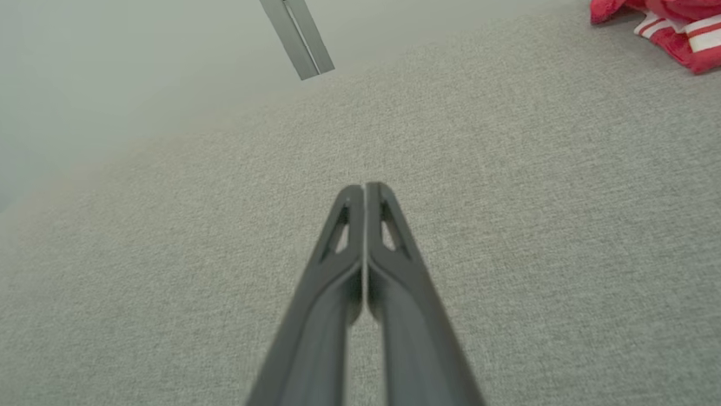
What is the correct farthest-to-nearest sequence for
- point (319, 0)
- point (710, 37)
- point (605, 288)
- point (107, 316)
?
point (319, 0), point (107, 316), point (710, 37), point (605, 288)

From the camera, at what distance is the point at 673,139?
0.225 metres

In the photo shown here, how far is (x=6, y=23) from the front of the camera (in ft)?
2.559

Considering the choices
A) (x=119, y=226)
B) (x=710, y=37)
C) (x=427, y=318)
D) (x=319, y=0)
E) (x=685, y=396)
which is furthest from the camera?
(x=319, y=0)

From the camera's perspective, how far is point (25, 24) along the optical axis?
0.781m

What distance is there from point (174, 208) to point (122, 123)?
27.34 inches

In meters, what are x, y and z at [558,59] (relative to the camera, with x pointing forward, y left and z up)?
(0.312, -0.147, 0.106)

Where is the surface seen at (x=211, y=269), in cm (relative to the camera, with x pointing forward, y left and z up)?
(28.9, 9.9, -4.5)

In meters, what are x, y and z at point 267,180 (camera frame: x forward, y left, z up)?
(0.339, 0.073, 0.018)

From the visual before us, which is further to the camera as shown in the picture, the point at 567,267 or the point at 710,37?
the point at 710,37

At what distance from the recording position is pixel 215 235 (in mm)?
313

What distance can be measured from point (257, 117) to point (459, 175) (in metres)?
0.258

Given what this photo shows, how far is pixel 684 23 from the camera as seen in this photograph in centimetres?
25.9

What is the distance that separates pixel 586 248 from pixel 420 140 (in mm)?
133

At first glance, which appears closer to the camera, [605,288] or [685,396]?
[685,396]

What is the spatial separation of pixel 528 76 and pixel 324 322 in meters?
0.294

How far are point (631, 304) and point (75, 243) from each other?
0.434m

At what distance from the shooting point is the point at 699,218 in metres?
0.193

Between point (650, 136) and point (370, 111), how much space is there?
0.200 metres

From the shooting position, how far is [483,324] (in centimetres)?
19.9

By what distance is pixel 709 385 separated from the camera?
15.6 centimetres

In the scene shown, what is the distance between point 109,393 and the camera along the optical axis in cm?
25.5

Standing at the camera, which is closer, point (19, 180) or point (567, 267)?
point (567, 267)
